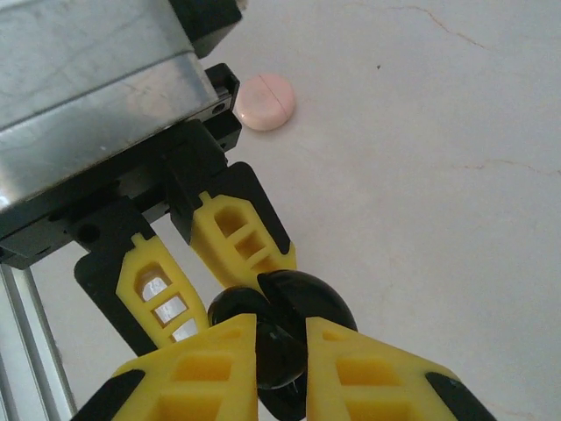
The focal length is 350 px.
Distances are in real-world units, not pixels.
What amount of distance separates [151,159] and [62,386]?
24.5cm

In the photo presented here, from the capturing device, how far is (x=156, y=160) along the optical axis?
4.33 inches

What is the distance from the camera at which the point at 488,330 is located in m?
0.223

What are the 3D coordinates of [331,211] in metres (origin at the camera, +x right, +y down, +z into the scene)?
(0.040, 0.001, 0.263)

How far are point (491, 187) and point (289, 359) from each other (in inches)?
8.72

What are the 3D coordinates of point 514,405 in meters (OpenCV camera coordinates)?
(0.144, 0.119, 0.209)

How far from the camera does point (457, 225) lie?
0.802ft

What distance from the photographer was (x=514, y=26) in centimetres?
28.2

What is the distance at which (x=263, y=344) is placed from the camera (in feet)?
0.315

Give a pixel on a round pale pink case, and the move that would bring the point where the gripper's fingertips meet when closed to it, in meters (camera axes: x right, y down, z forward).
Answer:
(265, 101), offset (-0.012, -0.122, 0.184)

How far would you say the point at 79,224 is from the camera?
0.102 m

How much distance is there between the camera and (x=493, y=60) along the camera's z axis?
0.276 meters

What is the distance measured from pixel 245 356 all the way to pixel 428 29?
322 millimetres

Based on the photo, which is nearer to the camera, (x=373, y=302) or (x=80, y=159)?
(x=80, y=159)

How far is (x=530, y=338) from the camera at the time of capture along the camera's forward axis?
0.714 feet

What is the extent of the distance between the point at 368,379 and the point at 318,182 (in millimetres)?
207

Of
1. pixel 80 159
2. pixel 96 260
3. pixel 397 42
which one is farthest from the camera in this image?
pixel 397 42

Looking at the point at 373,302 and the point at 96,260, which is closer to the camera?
the point at 96,260
